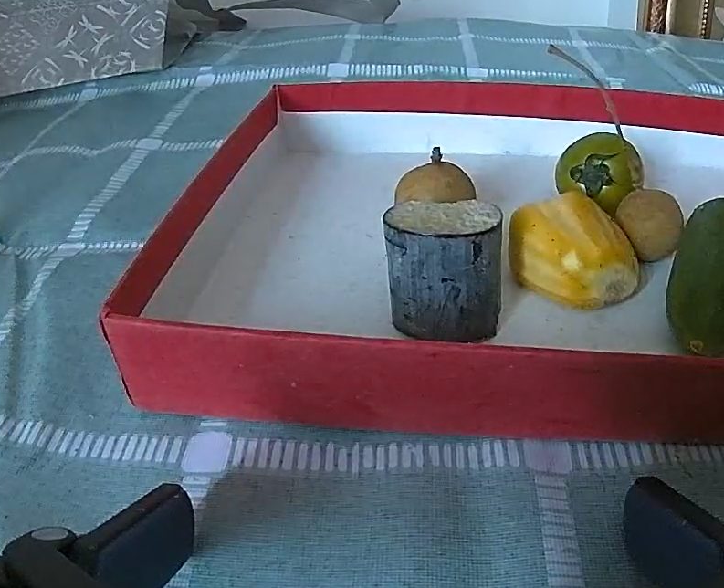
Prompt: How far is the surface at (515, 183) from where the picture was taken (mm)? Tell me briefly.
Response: Seen from the camera, the surface at (515, 183) lies at a depth of 288 mm.

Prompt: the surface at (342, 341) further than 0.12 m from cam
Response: Yes

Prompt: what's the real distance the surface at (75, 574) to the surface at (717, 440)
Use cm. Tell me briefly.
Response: Straight-line distance, the surface at (75, 574) to the surface at (717, 440): 15.5 cm.

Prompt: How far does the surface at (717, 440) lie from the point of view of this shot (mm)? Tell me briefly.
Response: The camera is separated from the surface at (717, 440) by 161 mm.

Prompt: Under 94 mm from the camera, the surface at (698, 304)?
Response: No

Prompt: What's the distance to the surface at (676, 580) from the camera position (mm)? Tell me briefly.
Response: The camera sees the surface at (676, 580) at a depth of 103 mm.

